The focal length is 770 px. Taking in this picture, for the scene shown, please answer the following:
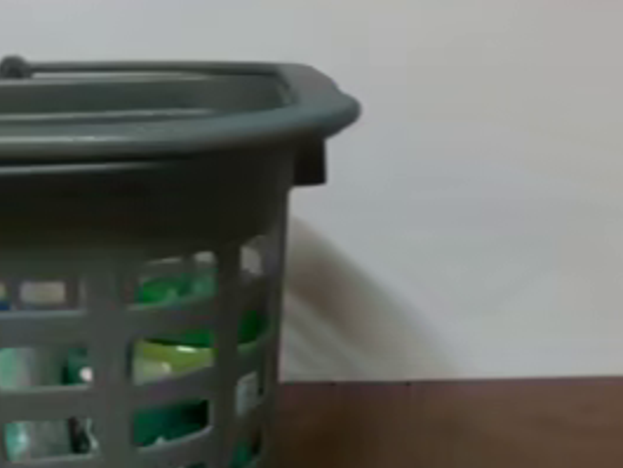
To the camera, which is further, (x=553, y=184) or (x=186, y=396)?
(x=553, y=184)

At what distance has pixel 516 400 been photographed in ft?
2.04

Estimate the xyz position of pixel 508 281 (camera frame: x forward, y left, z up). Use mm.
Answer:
(639, -166, -39)

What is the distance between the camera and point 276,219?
22.6 cm

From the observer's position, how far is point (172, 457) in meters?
0.23

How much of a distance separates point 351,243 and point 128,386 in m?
0.43

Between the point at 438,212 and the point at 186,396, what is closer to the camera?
the point at 186,396

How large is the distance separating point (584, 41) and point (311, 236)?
266 millimetres

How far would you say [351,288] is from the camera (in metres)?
0.64

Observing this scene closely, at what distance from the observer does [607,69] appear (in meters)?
0.59

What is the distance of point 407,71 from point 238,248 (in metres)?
0.41

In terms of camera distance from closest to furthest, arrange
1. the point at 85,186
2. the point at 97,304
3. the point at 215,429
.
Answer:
the point at 85,186 < the point at 97,304 < the point at 215,429

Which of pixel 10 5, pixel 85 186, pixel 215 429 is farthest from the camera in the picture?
pixel 10 5

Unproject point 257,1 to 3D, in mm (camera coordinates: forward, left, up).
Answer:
(583, 42, 180)

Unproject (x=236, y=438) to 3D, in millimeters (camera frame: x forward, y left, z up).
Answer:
(246, 24, -65)

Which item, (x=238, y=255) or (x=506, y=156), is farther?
(x=506, y=156)

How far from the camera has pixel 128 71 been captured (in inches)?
17.98

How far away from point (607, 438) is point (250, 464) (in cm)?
39.1

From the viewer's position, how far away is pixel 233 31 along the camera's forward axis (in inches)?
23.21

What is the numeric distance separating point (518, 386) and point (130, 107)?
15.60 inches

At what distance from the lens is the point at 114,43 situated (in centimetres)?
59.4

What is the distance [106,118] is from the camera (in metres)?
0.45

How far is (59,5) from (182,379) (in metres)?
0.45
